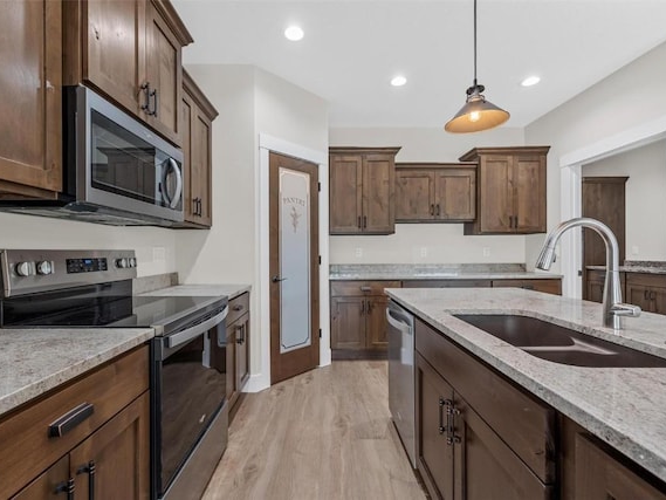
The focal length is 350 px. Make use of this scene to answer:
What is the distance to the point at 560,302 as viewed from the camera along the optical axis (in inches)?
70.5

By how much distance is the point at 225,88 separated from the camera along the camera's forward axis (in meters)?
3.02

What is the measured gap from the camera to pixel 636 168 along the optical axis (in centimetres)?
514

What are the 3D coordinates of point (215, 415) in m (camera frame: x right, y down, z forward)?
(-0.63, 0.89, 1.86)

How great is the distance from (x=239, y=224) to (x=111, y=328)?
1.87 metres

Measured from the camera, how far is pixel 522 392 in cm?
84

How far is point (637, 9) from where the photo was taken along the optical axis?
8.01 feet

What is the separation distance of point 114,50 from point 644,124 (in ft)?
12.4

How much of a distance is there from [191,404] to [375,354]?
2.66 metres

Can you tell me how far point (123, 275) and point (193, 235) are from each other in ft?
3.27

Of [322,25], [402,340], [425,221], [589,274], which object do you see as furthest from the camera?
[589,274]

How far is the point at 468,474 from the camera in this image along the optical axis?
1.17m

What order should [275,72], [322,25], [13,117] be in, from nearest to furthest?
[13,117] < [322,25] < [275,72]

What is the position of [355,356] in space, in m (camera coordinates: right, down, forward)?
(0.24, 1.18, 3.88)

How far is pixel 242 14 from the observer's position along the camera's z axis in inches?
95.3

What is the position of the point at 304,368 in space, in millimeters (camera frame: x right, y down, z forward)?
(-278, 1156, 3396)

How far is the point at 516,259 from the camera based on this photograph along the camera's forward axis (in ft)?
15.2

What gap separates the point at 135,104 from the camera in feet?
4.74

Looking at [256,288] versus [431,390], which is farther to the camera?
[256,288]

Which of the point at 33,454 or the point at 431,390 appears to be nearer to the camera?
the point at 33,454

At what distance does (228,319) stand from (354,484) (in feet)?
3.87

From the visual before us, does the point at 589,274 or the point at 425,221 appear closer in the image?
the point at 425,221

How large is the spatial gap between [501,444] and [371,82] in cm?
326
